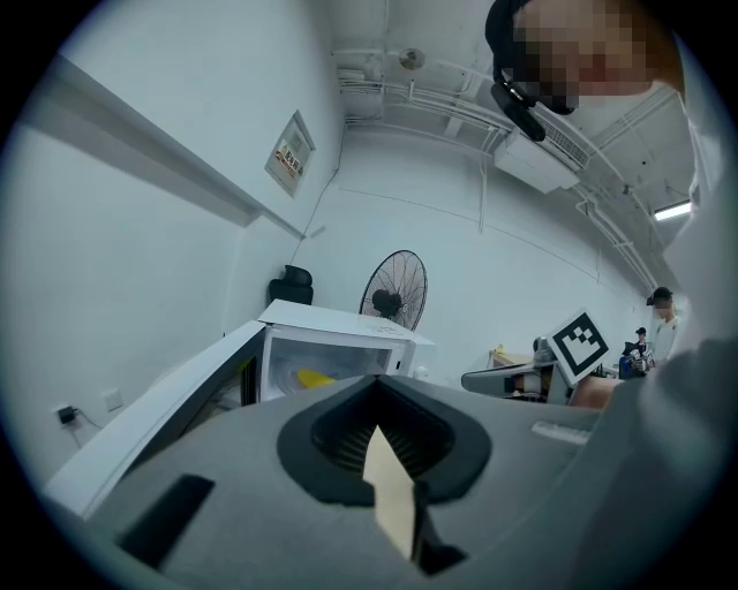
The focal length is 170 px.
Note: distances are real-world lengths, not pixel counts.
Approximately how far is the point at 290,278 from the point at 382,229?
1008 mm

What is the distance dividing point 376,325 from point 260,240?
1074 millimetres

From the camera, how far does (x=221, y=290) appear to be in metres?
0.923

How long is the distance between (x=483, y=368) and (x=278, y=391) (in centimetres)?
212.0

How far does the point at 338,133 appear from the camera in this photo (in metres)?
1.485

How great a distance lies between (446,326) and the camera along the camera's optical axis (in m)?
1.716

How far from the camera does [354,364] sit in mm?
577

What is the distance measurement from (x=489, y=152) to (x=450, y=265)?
5.226ft

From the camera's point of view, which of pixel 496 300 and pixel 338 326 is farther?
pixel 496 300

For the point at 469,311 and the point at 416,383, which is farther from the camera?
the point at 469,311

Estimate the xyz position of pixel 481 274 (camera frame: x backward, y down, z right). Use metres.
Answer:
(-1.702, -0.182, 1.166)

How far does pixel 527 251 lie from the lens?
5.512 feet

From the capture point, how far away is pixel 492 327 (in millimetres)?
1707

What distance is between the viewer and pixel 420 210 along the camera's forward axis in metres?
1.704

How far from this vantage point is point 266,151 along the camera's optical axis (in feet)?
2.552

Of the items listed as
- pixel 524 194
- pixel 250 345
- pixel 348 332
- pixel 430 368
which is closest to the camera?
pixel 250 345

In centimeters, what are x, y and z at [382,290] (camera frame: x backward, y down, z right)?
(-122.2, -0.5, 6.2)

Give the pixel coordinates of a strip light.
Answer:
(672, 212)
